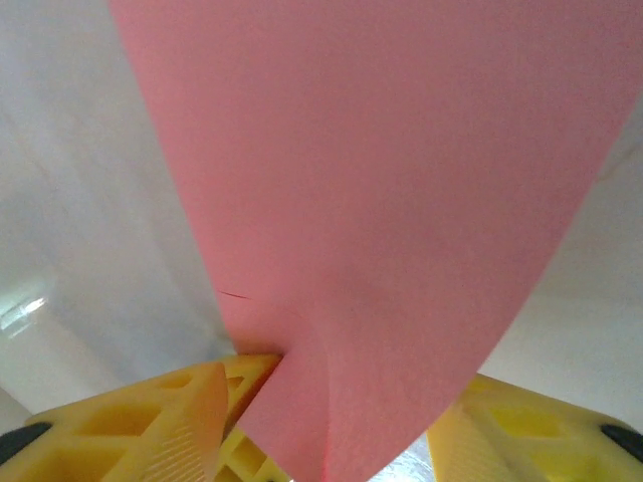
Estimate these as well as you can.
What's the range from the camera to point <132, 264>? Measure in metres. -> 0.167m
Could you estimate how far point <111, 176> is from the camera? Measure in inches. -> 5.4in
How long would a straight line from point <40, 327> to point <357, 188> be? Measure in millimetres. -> 296mm
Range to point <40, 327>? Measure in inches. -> 11.2in
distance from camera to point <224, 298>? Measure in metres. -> 0.149m
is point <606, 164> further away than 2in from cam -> Yep
